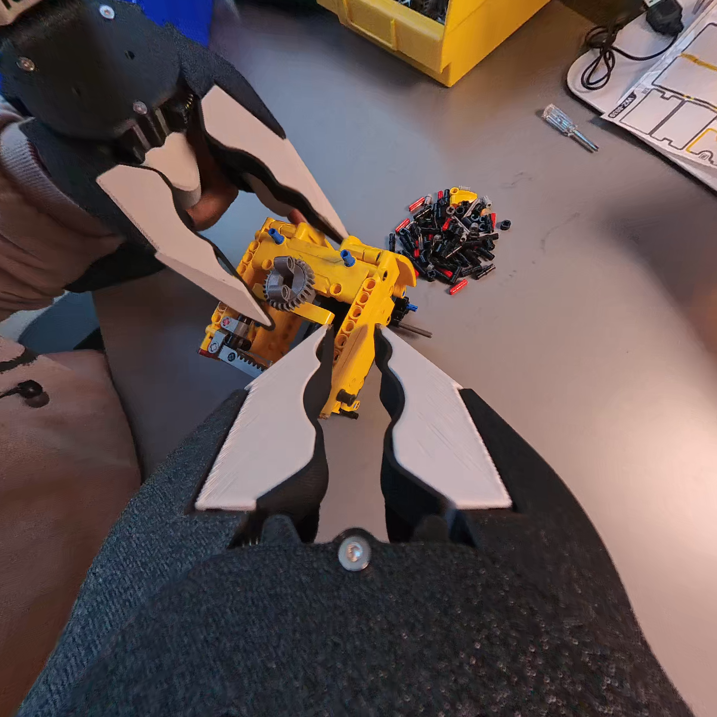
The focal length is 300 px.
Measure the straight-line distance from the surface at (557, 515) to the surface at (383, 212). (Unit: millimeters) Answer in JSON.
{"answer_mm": 281}
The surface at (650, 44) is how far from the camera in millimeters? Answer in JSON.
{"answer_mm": 256}
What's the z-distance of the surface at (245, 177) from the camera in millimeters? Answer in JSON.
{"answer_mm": 184}
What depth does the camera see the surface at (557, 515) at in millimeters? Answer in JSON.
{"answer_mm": 61}
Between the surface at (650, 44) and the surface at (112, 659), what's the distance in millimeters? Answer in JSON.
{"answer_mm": 470}
